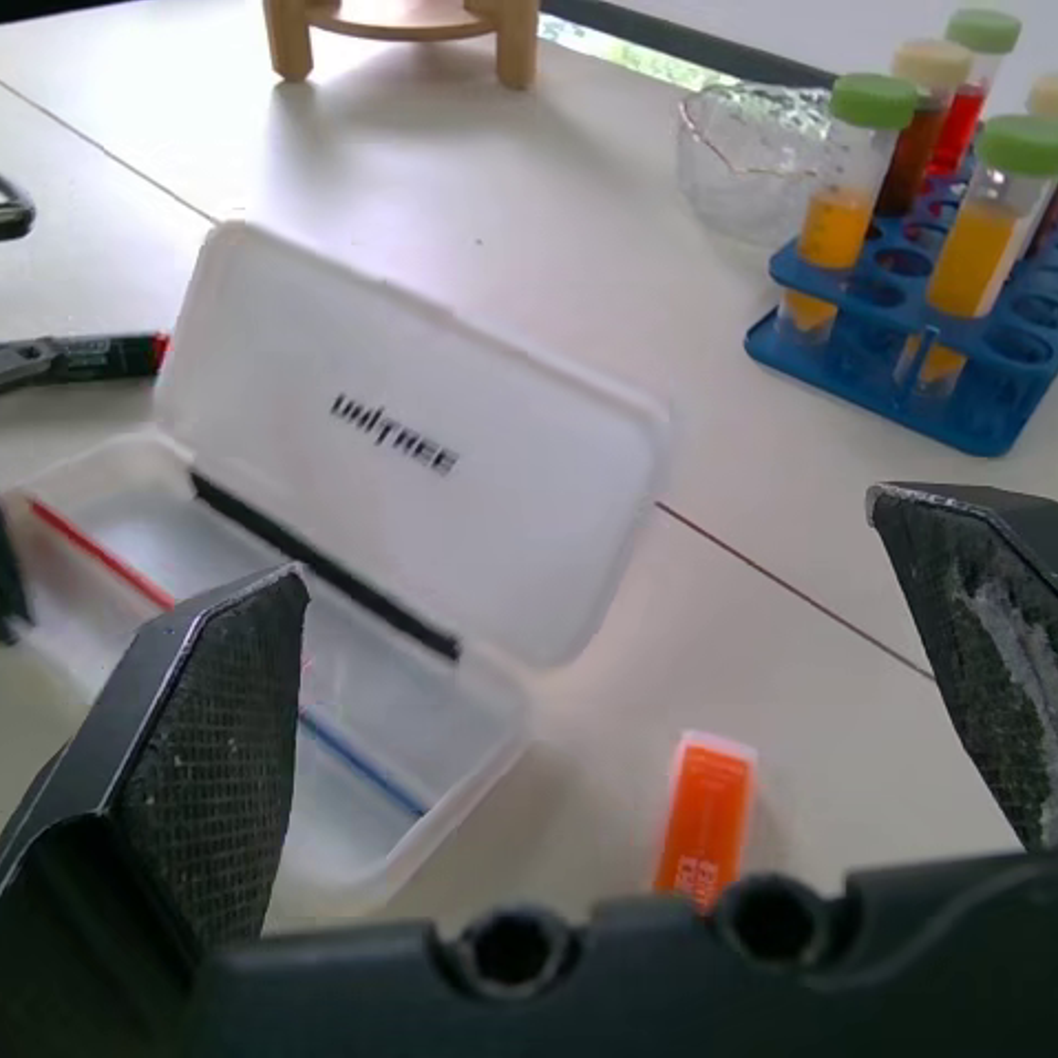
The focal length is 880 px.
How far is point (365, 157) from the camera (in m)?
0.564
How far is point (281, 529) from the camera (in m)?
0.307
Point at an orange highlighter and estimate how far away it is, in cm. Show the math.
Pixel: (712, 787)
Endpoints: (669, 815), (748, 828)
Size in pixels = √((748 − 669)² + (828 − 815)²) = 80 px
Real size ≈ 2.2 cm
Depth = focal length × real size ÷ size in pixels = 880 × 2.2 ÷ 80 = 24.2 cm
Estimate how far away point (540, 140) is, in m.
0.611
